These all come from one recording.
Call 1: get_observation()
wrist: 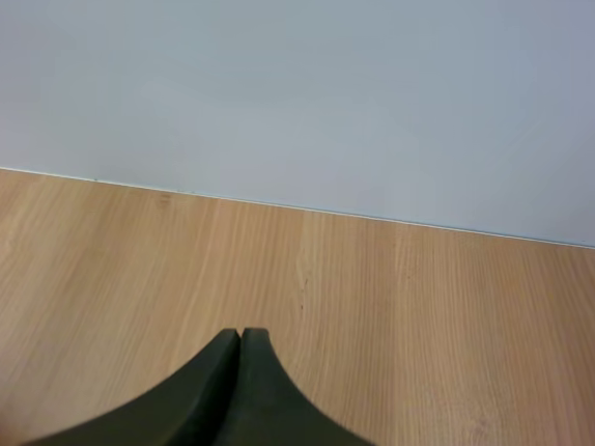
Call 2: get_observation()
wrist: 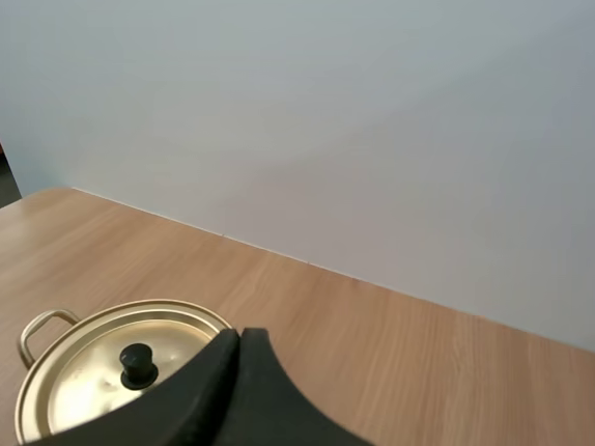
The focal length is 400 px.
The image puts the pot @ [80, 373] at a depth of 0.306 m.
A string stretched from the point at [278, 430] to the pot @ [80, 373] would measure 0.311 m.
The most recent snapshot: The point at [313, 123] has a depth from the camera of 0.456 m.
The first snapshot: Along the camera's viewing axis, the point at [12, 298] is 0.309 m out.
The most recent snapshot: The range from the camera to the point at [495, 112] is 0.383 m.
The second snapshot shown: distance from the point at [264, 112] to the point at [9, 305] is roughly 0.370 m
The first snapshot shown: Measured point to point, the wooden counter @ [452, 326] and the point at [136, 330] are 0.243 m apart.
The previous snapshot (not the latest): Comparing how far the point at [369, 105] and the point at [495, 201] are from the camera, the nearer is the point at [369, 105].
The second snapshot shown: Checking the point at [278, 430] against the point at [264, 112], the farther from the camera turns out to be the point at [264, 112].
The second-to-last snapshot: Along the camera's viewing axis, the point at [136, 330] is 0.298 m out.
